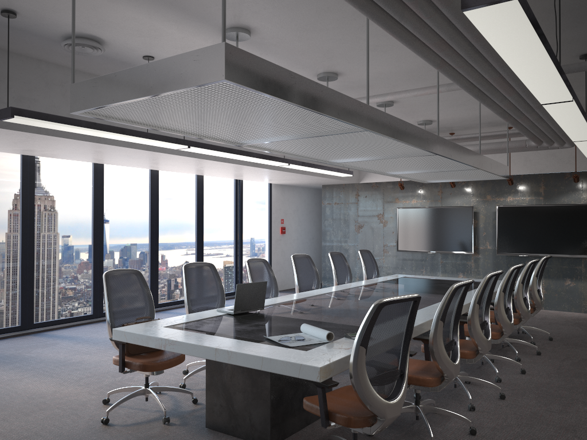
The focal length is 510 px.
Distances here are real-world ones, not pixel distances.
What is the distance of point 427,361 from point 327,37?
10.1ft

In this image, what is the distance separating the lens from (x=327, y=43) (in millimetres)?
5013

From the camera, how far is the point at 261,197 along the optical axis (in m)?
11.7

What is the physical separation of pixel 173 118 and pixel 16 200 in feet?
15.7

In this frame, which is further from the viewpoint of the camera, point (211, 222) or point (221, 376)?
point (211, 222)

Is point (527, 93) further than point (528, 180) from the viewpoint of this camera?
No

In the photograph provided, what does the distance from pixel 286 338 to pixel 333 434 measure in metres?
0.90

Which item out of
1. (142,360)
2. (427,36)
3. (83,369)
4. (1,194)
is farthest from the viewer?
(1,194)

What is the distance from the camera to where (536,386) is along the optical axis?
16.2 ft

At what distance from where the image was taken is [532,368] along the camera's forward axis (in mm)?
5540

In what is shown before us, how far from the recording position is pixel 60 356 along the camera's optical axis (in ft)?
19.9

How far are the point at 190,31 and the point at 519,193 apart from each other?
737cm

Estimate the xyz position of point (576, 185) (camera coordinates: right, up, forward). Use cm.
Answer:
(510, 62, 916)

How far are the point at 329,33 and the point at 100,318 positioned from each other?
5.95m

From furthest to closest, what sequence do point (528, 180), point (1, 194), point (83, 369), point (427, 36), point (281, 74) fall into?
point (528, 180) > point (1, 194) > point (83, 369) > point (427, 36) > point (281, 74)

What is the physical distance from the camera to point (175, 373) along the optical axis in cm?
533

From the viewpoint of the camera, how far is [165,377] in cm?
519

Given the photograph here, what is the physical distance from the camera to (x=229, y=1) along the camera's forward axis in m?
4.07

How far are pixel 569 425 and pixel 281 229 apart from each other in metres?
8.78

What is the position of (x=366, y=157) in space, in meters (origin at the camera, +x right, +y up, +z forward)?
(0.81, 0.69, 5.67)

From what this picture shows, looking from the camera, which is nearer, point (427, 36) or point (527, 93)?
point (427, 36)

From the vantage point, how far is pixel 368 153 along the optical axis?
5.35 metres

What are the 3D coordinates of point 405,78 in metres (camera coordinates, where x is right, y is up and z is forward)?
(1.36, 1.72, 6.17)
